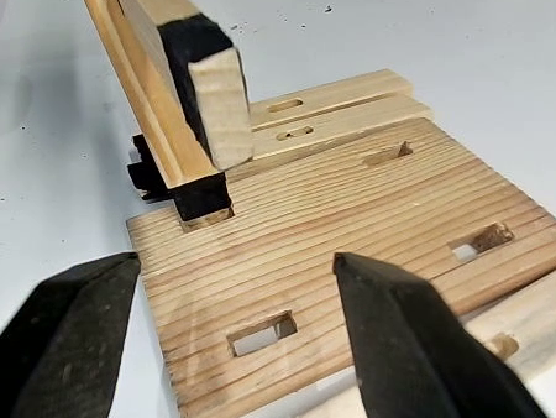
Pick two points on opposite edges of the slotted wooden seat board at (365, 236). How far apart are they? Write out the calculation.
Actual span ~ 22.9 cm
Endpoints: (157, 331), (500, 175)
Span in pixels = sqrt((500 - 157)**2 + (331 - 175)**2) = 377 px
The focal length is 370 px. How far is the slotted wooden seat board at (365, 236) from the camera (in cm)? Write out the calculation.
Depth = focal length * actual span / span in pixels = 370 * 22.9 / 377 = 22.5 cm
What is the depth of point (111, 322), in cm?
8.5
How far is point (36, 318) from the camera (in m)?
0.067
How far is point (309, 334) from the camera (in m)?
0.187
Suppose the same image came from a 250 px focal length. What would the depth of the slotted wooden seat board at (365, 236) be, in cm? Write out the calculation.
Depth = focal length * actual span / span in pixels = 250 * 22.9 / 377 = 15.2 cm
